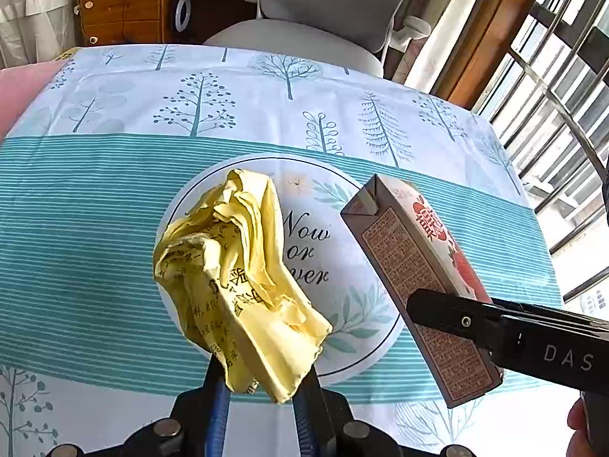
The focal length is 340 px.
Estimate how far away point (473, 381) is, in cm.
14.1
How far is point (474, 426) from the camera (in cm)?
20.5
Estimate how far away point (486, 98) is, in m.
0.780
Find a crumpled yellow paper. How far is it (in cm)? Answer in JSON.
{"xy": [240, 276], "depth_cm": 8.9}
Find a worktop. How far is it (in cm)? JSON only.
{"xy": [47, 248], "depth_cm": 22.7}
